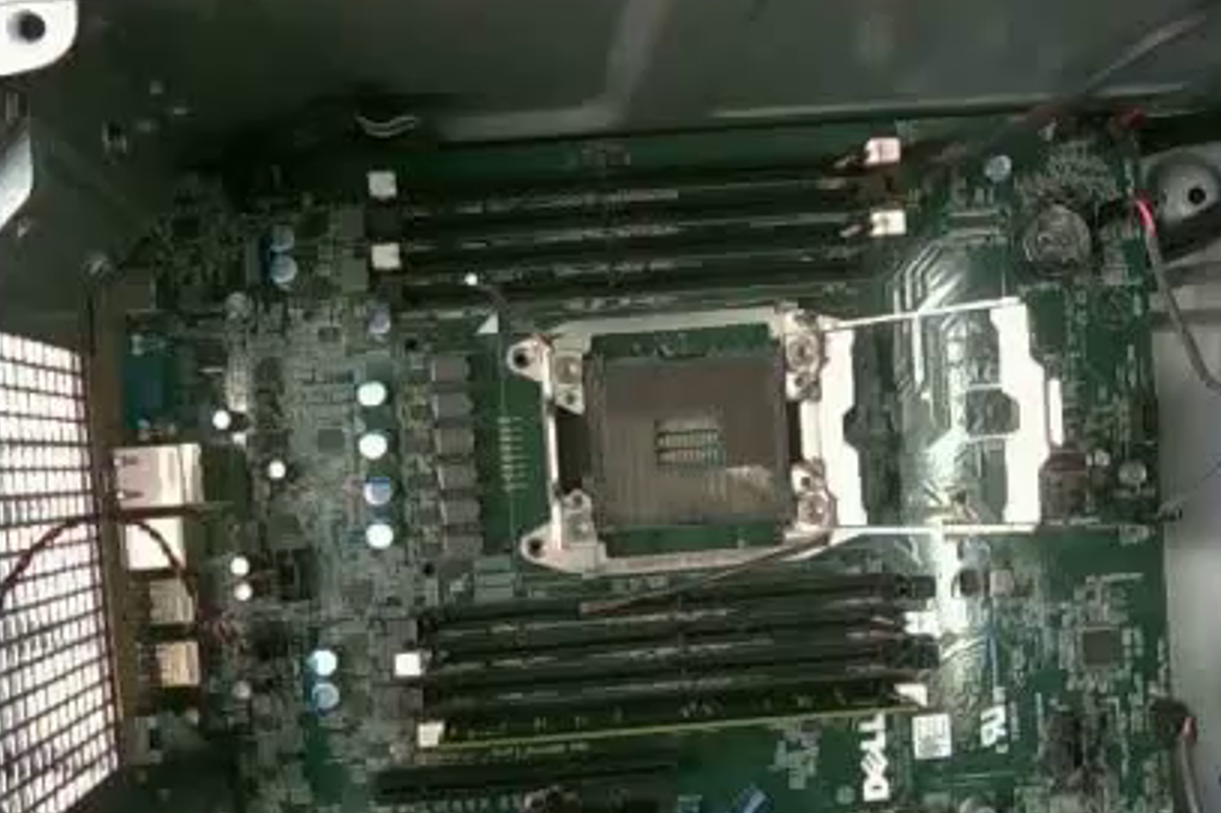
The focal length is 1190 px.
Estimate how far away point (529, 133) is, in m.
0.34
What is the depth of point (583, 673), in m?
0.35
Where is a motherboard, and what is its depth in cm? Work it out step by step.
Pixel: (697, 475)
Edge pixels: (133, 604), (1158, 560)
Apparent span = √((1158 - 133)² + (604 - 560)²) = 1026 px
Physical span ≈ 30.3 cm
Depth = focal length · physical span / apparent span = 1190 · 30.3 / 1026 = 35.1 cm
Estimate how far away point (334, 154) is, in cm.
34.4
